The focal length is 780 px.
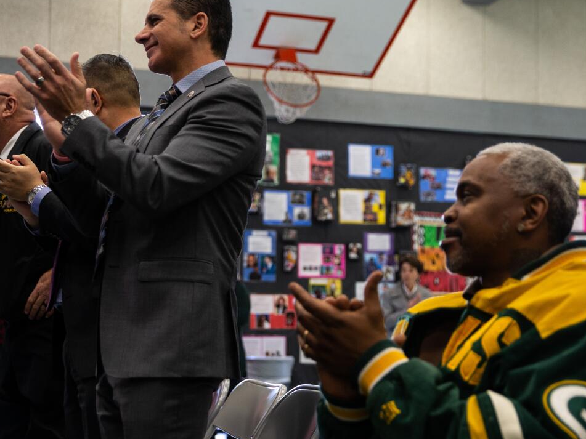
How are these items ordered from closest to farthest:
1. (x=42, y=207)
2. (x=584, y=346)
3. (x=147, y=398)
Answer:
(x=584, y=346)
(x=147, y=398)
(x=42, y=207)

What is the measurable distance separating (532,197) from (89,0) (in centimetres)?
658

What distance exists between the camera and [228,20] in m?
2.16

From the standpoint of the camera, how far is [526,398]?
1.14 metres

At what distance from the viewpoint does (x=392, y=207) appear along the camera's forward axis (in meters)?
7.91

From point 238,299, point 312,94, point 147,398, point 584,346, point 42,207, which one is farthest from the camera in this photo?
point 312,94

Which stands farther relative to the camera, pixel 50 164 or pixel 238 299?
pixel 238 299

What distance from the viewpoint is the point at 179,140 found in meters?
1.82

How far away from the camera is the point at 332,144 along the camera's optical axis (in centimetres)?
783

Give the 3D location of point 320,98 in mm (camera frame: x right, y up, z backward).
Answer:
(270, 1210, -7751)

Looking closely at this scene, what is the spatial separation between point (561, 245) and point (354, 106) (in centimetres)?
664

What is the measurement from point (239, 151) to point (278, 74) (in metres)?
5.64

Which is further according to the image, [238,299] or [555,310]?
[238,299]

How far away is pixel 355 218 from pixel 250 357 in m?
1.78

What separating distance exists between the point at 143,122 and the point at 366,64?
4.72m

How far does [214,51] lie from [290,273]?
559 cm

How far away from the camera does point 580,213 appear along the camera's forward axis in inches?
335

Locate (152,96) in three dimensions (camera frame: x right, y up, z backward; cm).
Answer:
(-132, 116, -728)

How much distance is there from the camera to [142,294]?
1.80 meters

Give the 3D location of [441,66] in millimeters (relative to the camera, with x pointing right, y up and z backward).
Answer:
(1568, 1622, -8257)

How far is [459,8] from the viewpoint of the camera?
838 centimetres

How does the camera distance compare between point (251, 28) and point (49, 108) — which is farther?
point (251, 28)

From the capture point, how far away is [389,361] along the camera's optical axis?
1.19 metres
